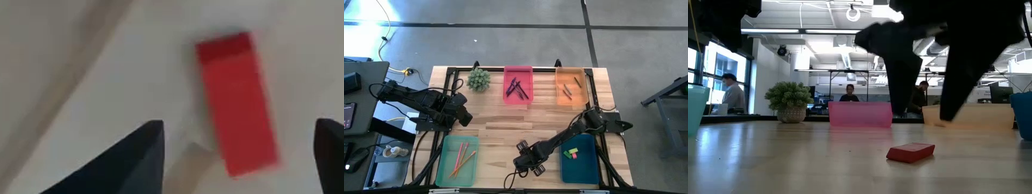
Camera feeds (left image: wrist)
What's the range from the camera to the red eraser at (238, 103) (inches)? Approximately 5.4 inches
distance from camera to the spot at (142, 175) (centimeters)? Approximately 8.2 centimeters
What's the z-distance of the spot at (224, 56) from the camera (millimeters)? Approximately 133 millimeters
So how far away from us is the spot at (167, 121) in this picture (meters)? Approximately 0.140 meters
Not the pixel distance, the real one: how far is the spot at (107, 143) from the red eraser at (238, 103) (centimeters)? Approximately 4.9 centimeters
